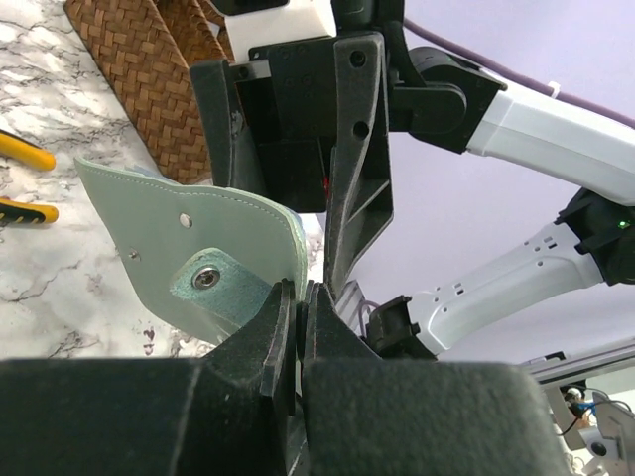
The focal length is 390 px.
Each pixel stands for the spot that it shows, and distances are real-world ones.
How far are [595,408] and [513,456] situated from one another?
94.3cm

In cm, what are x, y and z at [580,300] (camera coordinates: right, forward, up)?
(47.6, 70.4, -10.6)

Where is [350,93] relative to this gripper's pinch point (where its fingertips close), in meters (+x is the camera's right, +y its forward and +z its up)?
(0.021, 0.032, 0.088)

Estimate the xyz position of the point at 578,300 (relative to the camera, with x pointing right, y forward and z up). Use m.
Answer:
(0.472, 0.704, -0.106)

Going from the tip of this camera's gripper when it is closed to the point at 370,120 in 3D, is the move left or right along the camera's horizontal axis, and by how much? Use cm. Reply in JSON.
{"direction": "right", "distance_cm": 3.0}

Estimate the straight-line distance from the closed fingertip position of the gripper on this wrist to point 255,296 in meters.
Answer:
0.019

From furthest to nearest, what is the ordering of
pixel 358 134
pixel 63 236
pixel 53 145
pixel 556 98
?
1. pixel 556 98
2. pixel 53 145
3. pixel 63 236
4. pixel 358 134

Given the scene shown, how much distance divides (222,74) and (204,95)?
0.59 inches

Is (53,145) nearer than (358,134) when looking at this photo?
No

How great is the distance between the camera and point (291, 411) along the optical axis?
0.102 meters

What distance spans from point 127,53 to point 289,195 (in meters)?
0.227

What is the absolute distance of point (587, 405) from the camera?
741 millimetres

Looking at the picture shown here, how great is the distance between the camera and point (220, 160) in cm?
20.3

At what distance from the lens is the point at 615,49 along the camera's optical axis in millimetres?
606

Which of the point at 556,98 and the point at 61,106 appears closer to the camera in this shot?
the point at 61,106

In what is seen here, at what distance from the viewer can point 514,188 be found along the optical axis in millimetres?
702

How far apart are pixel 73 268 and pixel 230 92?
0.157m

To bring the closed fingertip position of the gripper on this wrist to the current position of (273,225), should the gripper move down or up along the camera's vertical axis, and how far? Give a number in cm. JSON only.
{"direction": "up", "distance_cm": 2.5}

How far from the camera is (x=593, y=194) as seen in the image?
1.263 feet

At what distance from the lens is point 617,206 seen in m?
0.362

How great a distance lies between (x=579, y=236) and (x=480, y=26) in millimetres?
449

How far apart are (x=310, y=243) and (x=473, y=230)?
1.036ft

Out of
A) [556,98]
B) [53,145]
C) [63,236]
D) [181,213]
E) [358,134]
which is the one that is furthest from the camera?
[556,98]

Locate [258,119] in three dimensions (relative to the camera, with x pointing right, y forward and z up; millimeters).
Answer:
(-36, 223, 71)

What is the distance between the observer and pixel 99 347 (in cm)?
24.7

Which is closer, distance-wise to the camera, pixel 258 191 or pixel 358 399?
pixel 358 399

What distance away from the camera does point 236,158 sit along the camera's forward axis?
20.4cm
